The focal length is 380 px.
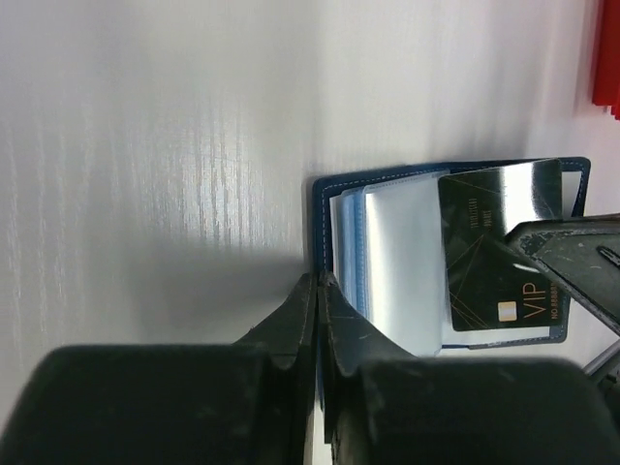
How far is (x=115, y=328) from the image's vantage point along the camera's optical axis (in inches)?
4.28

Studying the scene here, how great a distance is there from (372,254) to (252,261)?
0.055m

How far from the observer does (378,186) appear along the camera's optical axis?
15.8 cm

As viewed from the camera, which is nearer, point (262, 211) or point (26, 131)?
point (26, 131)

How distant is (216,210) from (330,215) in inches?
1.81

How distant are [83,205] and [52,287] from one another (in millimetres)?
23

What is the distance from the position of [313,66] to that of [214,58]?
36 mm

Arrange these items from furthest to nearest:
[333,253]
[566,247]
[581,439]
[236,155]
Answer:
[566,247], [333,253], [236,155], [581,439]

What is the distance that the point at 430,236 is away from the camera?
0.183 m

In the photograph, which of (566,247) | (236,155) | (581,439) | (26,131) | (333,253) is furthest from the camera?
(566,247)

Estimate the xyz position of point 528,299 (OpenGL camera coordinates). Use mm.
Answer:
(107, -33, -189)

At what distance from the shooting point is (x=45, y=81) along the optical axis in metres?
0.088

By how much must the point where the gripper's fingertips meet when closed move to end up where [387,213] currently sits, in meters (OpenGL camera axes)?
(0.031, 0.028, -0.015)

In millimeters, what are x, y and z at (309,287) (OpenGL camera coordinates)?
(-2, -18, -124)

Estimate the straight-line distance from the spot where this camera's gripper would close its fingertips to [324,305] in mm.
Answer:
43

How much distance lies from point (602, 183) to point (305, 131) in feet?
1.068

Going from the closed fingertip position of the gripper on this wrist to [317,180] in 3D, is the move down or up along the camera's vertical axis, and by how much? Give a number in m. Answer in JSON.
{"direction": "up", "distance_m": 0.039}

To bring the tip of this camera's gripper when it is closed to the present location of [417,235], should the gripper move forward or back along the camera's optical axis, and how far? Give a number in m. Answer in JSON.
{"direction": "forward", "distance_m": 0.028}

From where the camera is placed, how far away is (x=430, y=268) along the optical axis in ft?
0.613

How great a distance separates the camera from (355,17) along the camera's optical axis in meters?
0.138

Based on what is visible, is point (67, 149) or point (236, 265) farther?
point (236, 265)

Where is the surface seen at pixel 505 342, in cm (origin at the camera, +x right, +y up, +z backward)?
(10.0, -5.8, -19.8)

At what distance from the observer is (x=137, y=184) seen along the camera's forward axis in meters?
0.105

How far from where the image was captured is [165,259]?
114 mm

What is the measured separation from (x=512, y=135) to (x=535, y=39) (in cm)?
5.6

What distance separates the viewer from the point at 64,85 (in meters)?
0.091

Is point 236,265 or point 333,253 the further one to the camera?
point 333,253
